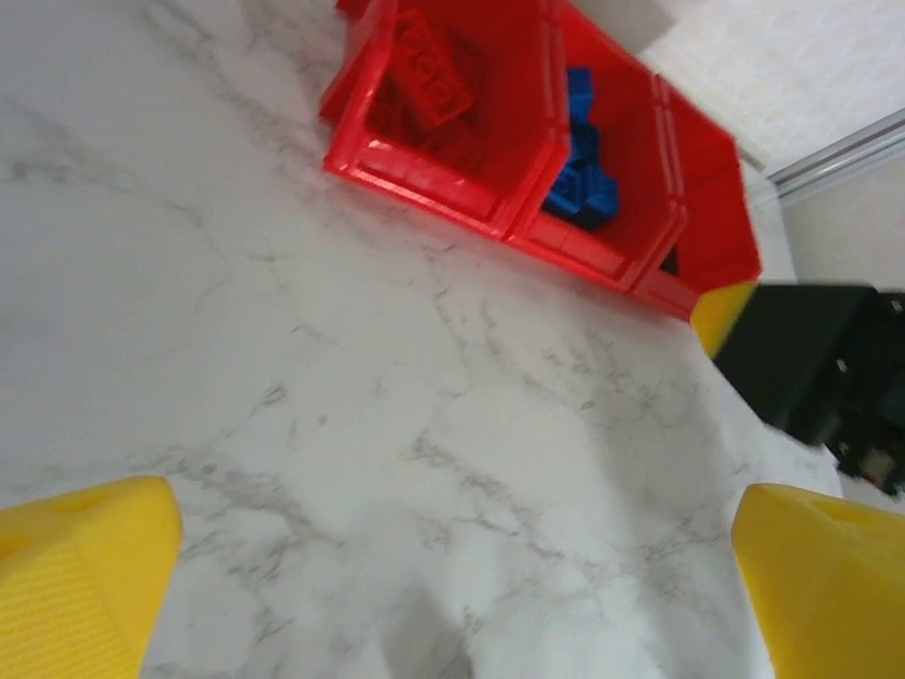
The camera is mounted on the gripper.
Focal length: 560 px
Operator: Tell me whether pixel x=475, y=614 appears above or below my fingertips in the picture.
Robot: below
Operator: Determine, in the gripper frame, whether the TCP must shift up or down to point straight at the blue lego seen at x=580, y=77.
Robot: up
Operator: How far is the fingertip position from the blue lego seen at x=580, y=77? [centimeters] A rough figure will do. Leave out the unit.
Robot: 41
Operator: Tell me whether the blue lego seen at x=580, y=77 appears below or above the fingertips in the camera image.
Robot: above
